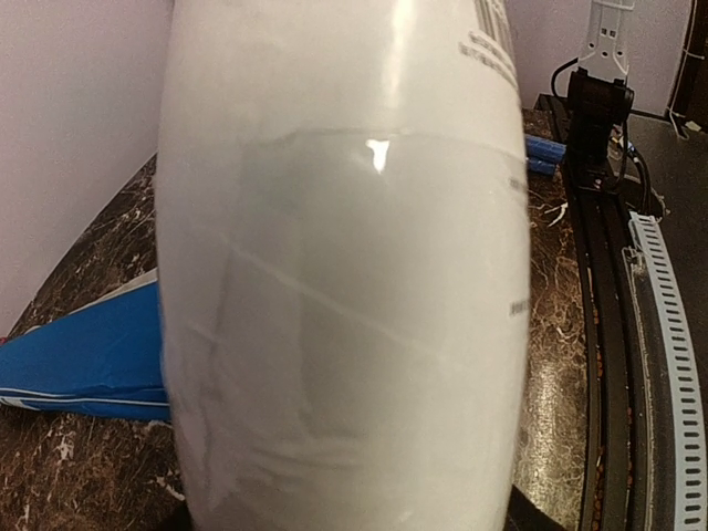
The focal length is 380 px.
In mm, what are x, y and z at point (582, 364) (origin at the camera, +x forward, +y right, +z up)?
(280, 208, -85)

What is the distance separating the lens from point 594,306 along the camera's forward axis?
0.319 meters

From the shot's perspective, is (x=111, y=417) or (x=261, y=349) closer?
(x=261, y=349)

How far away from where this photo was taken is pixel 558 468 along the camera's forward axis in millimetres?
70

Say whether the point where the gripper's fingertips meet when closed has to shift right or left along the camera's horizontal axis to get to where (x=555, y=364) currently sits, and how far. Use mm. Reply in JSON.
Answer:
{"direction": "right", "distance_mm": 180}

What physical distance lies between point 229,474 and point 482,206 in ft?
0.185

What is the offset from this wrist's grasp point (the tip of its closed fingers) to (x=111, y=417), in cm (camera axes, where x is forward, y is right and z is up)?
(21.4, -23.3, -9.5)

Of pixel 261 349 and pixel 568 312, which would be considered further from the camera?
pixel 568 312

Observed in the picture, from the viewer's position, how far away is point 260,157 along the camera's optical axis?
0.161ft

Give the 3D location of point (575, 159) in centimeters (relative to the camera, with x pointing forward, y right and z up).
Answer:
(44.8, 32.3, 14.9)

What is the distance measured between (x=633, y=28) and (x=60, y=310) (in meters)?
1.024

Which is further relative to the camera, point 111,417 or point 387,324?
point 111,417

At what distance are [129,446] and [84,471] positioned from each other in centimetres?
6.2

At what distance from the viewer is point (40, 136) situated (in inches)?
17.40

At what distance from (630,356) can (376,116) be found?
0.358 meters

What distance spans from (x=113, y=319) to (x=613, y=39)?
0.628 m

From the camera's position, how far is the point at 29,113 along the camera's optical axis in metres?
0.411

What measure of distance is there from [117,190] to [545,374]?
72.8 cm

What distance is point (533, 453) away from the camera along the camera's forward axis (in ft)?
0.271

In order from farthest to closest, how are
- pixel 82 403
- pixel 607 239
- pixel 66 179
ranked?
pixel 66 179, pixel 607 239, pixel 82 403

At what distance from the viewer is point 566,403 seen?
0.857 ft

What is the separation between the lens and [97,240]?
0.503 meters

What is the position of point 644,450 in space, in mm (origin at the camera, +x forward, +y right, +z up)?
(215, 243, -149)

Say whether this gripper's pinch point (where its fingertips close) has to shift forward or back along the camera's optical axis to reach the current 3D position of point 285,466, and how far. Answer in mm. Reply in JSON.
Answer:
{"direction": "back", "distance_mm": 44}

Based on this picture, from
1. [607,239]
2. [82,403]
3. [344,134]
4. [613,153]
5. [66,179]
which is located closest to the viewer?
[344,134]

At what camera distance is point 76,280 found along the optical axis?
1.471 ft

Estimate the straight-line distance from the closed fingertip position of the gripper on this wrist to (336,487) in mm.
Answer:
50
